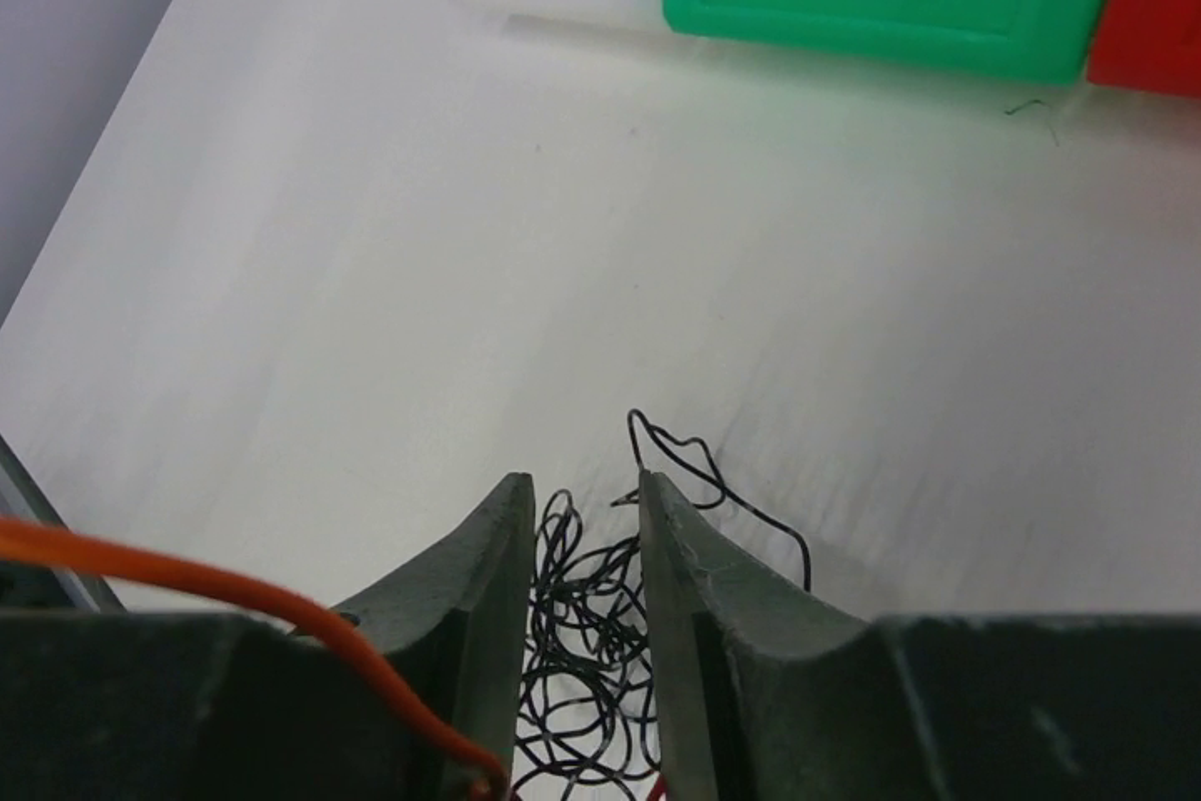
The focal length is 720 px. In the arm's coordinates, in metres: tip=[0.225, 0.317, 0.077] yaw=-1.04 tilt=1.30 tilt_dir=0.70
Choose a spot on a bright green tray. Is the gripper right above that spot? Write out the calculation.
Bright green tray: pixel (998, 37)
Going straight down, the gripper lands at: (707, 537)
Offset right in the image ≈ 0.094 m
Offset up in the image ≈ 0.099 m
Image right, in the arm's axes = (cos(yaw), sin(yaw)) = (cos(-1.04), sin(-1.04)) = (0.506, -0.862)
Image up, in the arm's axes = (-sin(yaw), cos(yaw)) = (0.862, 0.506)
Move = offset right × image right + offset up × image up = 0.094 × (0.506, -0.862) + 0.099 × (0.862, 0.506) = (0.133, -0.031) m
Target = tip + move = (0.225, 0.317) + (0.133, -0.031) = (0.358, 0.286) m
Length of the move = √(0.133² + (-0.031)²) = 0.137 m
Lined up (within 0.02 m)? 0.137 ≥ 0.02, so no
